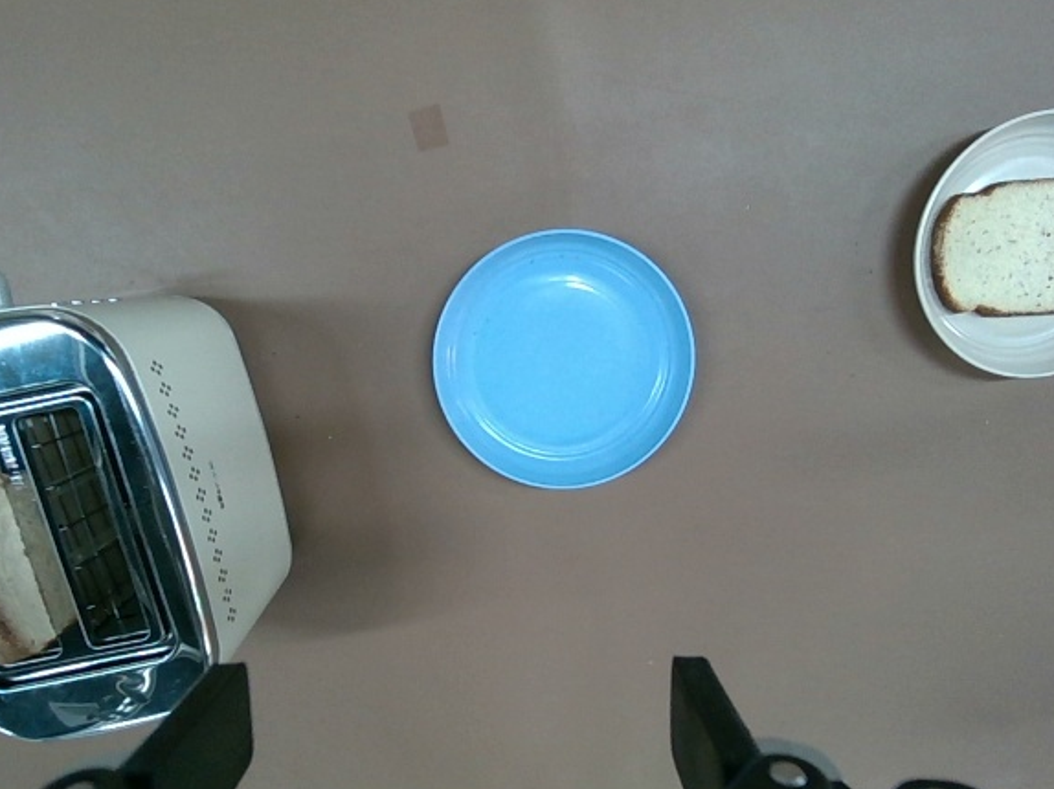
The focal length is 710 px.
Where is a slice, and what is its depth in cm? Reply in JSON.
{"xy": [1012, 243], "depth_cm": 53.8}
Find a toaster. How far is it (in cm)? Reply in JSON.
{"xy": [114, 408], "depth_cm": 38.1}
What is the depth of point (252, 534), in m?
0.491
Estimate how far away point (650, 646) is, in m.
0.614
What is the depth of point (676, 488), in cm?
58.7
